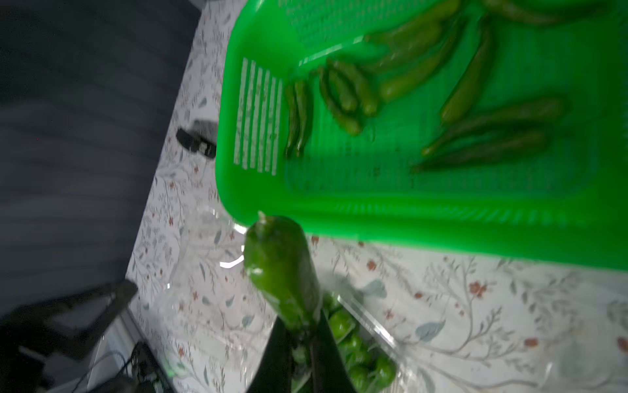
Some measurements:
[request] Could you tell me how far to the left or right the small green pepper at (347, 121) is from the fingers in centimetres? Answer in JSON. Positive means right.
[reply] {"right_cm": 5.0}
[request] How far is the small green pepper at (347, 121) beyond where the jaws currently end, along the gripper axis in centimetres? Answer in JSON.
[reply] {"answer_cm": 21.0}
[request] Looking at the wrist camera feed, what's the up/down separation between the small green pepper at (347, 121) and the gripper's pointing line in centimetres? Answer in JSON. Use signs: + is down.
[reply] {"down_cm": -4.1}
